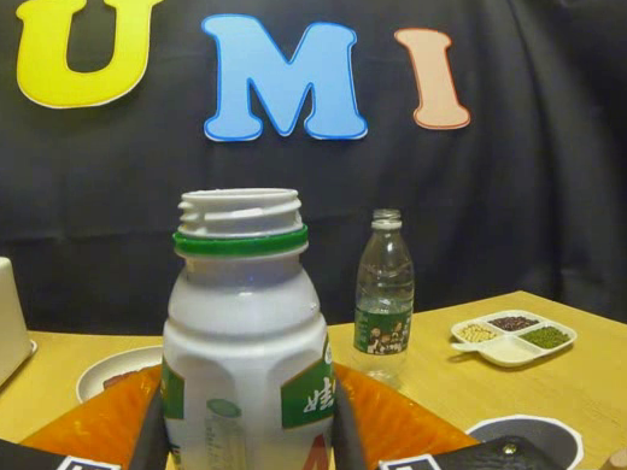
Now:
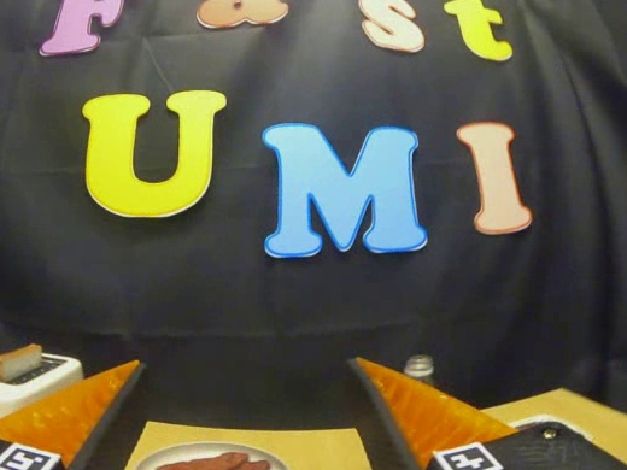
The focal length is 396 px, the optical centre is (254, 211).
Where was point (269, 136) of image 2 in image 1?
[208, 25]
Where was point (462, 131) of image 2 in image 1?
[400, 34]
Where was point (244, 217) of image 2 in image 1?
[181, 103]
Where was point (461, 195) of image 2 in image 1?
[400, 91]
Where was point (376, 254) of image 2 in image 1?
[317, 141]
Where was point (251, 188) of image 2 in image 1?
[189, 75]
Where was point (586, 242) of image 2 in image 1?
[527, 149]
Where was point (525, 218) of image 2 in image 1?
[463, 117]
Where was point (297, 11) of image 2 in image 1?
out of view
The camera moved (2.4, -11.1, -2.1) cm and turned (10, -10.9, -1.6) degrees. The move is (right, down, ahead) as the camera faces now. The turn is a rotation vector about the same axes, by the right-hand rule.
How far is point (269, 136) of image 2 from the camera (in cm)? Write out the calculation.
Same point in image 1: (208, 25)
Lens distortion: too large to triangulate
Estimated depth ≈ 77.0 cm
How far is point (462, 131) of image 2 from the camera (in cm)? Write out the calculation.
Same point in image 1: (400, 34)
Lens distortion: too large to triangulate
Estimated depth ≈ 78.6 cm
